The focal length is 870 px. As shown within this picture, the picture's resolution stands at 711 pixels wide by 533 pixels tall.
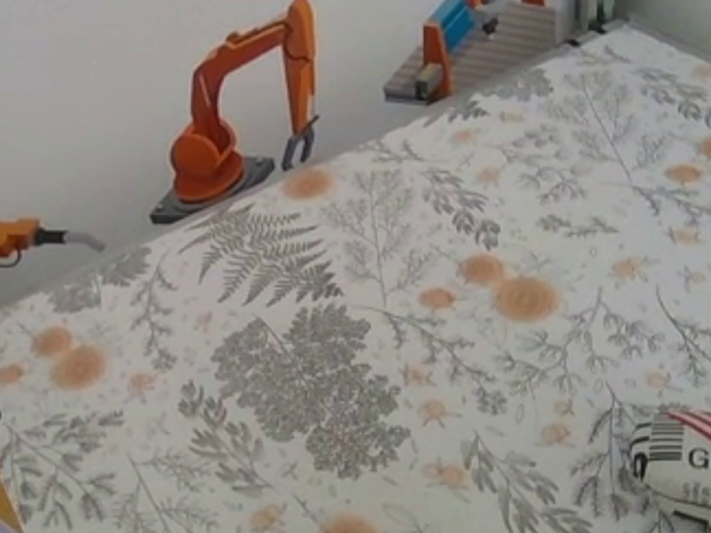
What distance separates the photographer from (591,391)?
1.694 feet

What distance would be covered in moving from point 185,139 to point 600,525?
18.38 inches

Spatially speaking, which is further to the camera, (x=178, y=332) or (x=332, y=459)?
(x=178, y=332)

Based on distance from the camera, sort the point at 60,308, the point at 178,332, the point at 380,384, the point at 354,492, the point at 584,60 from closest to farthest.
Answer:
the point at 354,492 → the point at 380,384 → the point at 178,332 → the point at 60,308 → the point at 584,60

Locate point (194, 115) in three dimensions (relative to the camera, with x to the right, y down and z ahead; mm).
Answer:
(-139, -131, 737)

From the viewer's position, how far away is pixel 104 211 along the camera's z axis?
0.74 metres

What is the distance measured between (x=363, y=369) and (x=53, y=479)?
207mm

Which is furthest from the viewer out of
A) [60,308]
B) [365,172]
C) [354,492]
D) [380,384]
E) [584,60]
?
[584,60]

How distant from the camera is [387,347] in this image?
22.20 inches

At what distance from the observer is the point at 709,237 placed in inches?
23.43

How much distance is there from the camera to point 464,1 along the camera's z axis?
2.679 ft

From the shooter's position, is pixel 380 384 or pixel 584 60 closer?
pixel 380 384

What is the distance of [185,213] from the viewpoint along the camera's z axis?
78.8cm

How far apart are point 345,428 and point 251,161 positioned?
1.139ft

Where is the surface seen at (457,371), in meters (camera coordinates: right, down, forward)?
(0.061, 0.064, 0.541)

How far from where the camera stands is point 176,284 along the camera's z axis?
64.3 centimetres

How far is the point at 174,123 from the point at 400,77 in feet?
0.73

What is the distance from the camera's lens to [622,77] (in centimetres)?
75.2

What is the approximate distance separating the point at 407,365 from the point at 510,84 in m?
0.33

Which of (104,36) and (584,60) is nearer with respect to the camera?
(104,36)

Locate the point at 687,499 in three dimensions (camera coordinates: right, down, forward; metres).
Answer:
(0.156, 0.110, 0.432)

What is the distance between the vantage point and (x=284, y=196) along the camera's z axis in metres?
0.70

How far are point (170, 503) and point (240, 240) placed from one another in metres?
0.24
